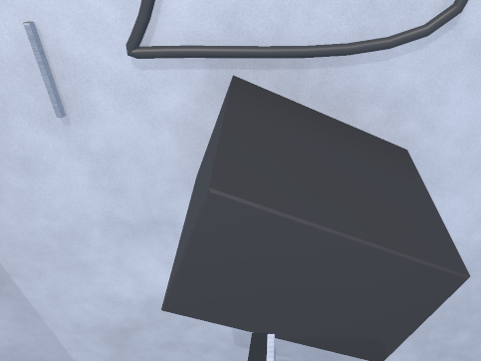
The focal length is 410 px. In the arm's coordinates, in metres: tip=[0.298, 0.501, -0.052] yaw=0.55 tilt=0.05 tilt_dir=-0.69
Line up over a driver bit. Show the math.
Driver bit: at (44, 68)
Going straight down, the gripper lands at: (388, 269)
Gap right in the image ≈ -0.144 m
Gap up in the image ≈ 0.039 m
Image right, in the arm's axes = (cos(yaw), sin(yaw)) = (cos(0.55), sin(0.55)) = (0.853, 0.523)
Image up, in the arm's axes = (-sin(yaw), cos(yaw)) = (-0.523, 0.853)
Move = gap right × image right + gap up × image up = -0.144 × (0.853, 0.523) + 0.039 × (-0.523, 0.853) = (-0.143, -0.042) m
Target = tip + move = (0.298, 0.501) + (-0.143, -0.042) = (0.155, 0.459) m
Length of the move = √((-0.143)² + (-0.042)²) = 0.149 m
Lined up to begin with (within 0.02 m)? 0.149 ≥ 0.02, so no
